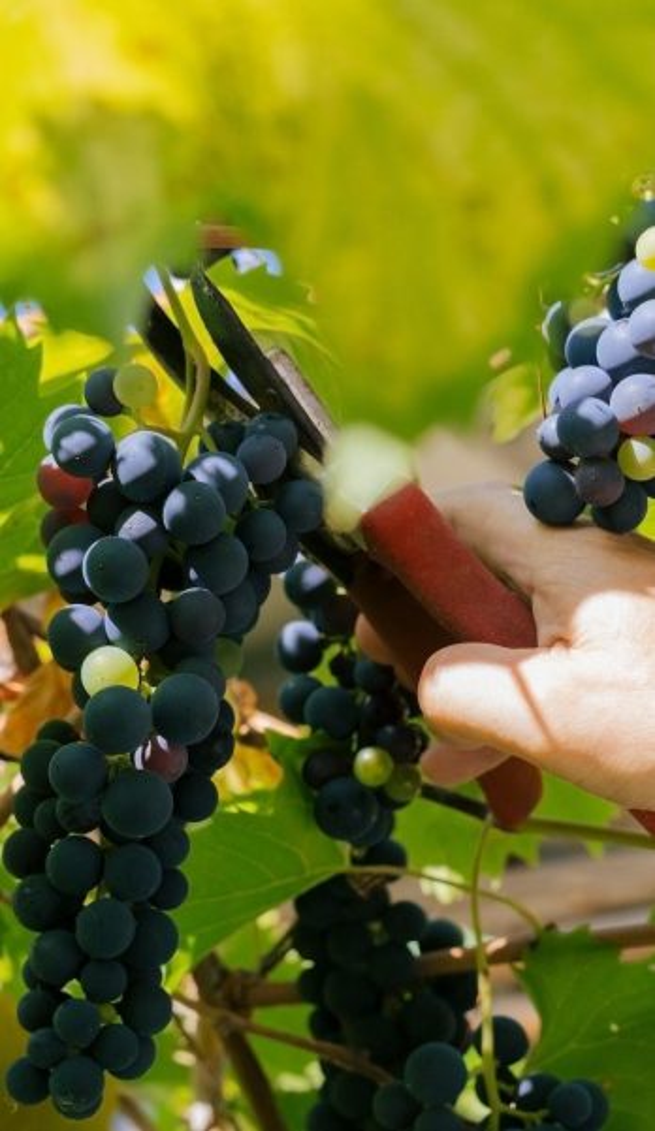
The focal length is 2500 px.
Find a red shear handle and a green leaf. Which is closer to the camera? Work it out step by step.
Red shear handle: at (411, 661), depth ≈ 56.9 cm
Green leaf: at (255, 859), depth ≈ 63.4 cm
Comparison: 56.9 < 63.4
Answer: red shear handle
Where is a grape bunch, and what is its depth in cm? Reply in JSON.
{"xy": [411, 1020], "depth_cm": 63.3}
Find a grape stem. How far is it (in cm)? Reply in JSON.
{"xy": [290, 1039], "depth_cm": 63.6}
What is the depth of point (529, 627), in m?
0.536
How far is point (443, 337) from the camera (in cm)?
30.1
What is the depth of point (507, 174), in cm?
30.4
